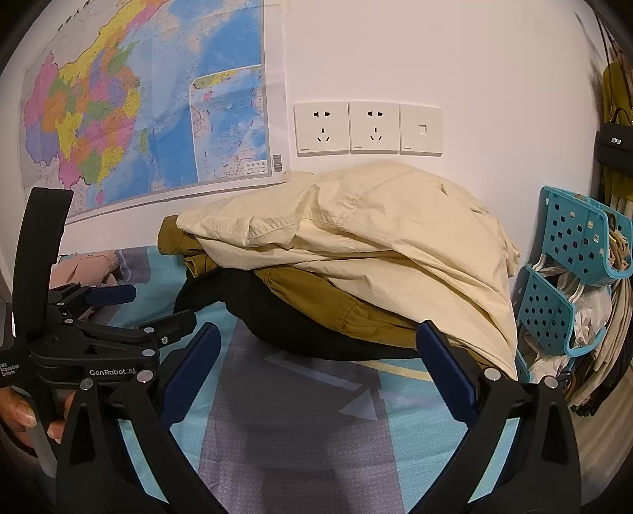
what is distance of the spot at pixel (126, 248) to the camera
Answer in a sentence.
The spot at pixel (126, 248) appears at a camera distance of 42.0 cm.
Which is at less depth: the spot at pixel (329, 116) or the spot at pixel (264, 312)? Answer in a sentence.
Comparing how far the spot at pixel (329, 116) and the spot at pixel (264, 312) are from the camera, the nearer is the spot at pixel (264, 312).
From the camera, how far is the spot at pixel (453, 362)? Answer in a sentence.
Relative to the camera, the spot at pixel (453, 362) sits at a depth of 7.3 cm.
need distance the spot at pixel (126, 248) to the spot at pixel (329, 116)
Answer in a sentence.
The Euclidean distance from the spot at pixel (126, 248) to the spot at pixel (329, 116) measures 49.3 cm.
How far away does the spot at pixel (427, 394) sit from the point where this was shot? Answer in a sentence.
The spot at pixel (427, 394) appears at a camera distance of 18.4 cm.
